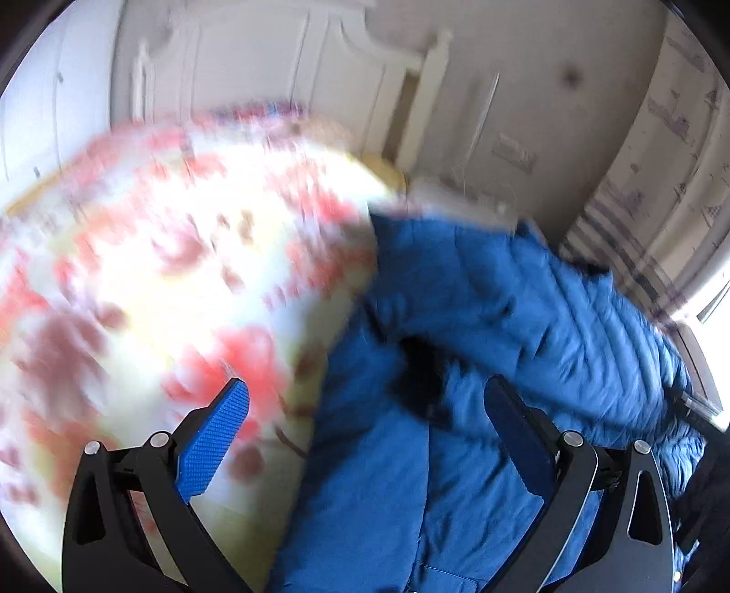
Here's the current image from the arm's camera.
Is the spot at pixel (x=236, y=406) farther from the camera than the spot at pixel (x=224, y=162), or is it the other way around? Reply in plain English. That's the spot at pixel (x=224, y=162).
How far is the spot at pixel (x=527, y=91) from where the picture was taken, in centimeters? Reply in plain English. It's 66.2 centimetres away.
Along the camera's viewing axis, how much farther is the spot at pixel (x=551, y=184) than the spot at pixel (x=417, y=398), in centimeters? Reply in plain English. The gap is 72.3 centimetres.
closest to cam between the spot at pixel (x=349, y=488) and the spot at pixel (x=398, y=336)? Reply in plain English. The nearer one is the spot at pixel (x=349, y=488).
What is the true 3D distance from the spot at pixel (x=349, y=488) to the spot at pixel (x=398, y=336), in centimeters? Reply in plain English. That's roughly 8.5 centimetres.
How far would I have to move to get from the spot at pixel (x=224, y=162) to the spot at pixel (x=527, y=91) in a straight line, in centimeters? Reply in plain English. My estimate is 102.5 centimetres.
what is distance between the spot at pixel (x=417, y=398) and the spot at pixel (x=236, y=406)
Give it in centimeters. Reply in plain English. They're about 9.3 centimetres apart.
